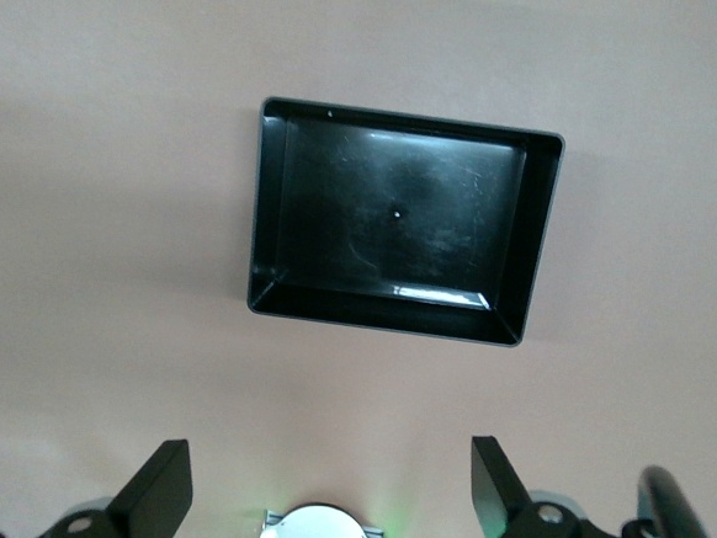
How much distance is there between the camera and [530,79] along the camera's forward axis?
1.872ft

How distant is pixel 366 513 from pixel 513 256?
1.491 ft

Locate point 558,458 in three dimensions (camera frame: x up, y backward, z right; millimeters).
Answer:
(-277, -688, 293)

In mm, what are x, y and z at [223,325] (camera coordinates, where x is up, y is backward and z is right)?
(-80, -672, -189)

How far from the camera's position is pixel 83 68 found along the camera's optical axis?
1.970 ft

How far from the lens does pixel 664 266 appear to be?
612 millimetres

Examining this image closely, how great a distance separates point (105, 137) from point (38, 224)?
15.9 cm

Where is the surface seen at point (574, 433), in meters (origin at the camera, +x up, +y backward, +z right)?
(-0.237, -0.677, 0.311)

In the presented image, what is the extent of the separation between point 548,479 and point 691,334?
28.7 cm

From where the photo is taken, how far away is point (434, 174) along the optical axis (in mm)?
604

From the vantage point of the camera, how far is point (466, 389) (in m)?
0.671

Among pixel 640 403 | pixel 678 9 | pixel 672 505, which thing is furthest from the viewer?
pixel 640 403

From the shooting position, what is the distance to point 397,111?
589 millimetres

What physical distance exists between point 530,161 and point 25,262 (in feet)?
2.278

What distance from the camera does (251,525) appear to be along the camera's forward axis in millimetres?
750

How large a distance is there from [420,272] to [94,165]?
17.89 inches

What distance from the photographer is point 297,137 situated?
0.603 meters

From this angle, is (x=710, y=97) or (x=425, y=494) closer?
(x=710, y=97)

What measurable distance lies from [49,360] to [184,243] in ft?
0.932

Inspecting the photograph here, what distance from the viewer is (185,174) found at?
62.5 centimetres

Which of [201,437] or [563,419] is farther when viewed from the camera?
[201,437]

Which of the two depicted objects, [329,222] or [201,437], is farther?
[201,437]

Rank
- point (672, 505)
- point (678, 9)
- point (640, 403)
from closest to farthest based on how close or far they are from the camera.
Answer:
point (672, 505) → point (678, 9) → point (640, 403)
